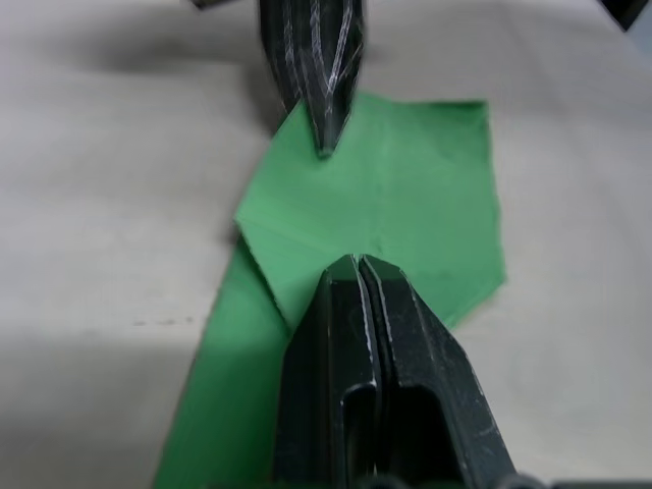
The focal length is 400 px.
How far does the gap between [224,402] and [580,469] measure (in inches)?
2.80

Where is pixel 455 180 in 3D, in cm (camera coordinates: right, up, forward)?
(3.9, 1.9, 12.0)

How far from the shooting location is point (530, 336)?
9.5 centimetres

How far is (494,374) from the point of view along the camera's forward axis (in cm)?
8.9

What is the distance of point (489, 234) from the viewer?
11.0 centimetres

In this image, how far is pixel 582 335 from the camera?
0.310 feet

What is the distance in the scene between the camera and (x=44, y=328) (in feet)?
0.30

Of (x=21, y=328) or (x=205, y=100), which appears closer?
(x=21, y=328)

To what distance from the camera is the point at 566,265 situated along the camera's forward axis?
0.348 ft

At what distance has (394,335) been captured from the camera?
64 millimetres

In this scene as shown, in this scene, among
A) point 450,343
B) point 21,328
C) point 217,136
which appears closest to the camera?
point 450,343

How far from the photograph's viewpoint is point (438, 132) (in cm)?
13.1

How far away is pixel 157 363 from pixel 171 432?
0.053 ft

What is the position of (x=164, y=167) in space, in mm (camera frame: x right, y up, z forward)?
(-48, 22, 119)

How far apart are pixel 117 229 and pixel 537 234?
0.378ft

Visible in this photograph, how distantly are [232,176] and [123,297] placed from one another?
1.76 inches

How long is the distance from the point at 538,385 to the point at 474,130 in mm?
83

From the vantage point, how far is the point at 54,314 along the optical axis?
93 mm

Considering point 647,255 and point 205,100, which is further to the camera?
point 205,100

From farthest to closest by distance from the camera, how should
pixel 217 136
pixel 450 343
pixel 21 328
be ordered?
pixel 217 136 > pixel 21 328 > pixel 450 343

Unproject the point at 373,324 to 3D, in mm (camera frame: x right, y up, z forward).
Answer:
(8, -14, 69)

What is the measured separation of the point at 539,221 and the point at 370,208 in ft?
0.16

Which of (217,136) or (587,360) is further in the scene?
(217,136)
